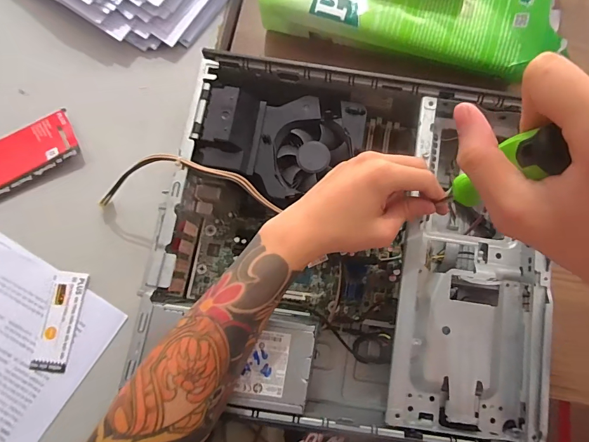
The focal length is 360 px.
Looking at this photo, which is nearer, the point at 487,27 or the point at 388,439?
the point at 388,439

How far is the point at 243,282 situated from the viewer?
273 mm

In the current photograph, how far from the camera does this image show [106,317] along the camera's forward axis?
0.429 m

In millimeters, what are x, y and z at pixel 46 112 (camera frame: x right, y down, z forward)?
(-301, -133, 499)

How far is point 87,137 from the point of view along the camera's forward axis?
0.479 metres

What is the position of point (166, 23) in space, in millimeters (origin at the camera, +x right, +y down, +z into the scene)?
(-154, -246, 484)

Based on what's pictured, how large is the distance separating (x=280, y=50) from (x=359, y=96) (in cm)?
15.9

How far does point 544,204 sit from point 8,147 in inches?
22.40

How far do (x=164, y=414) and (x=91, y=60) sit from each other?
454 mm

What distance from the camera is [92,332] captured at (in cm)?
42.9

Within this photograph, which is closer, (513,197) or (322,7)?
(513,197)

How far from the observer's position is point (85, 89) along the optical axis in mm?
503

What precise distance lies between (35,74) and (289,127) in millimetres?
354

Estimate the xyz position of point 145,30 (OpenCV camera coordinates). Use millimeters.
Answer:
(-180, -238, 488)

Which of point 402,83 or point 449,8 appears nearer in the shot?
point 402,83

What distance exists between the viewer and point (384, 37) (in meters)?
0.424

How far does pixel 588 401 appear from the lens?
0.344 m

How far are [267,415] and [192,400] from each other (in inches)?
3.14

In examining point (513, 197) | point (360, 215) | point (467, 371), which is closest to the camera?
point (513, 197)

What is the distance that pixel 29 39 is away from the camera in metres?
0.525

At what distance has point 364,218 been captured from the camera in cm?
27.0

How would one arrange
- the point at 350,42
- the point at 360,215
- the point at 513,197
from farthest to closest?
the point at 350,42 > the point at 360,215 > the point at 513,197

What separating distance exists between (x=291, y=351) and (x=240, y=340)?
5.9cm
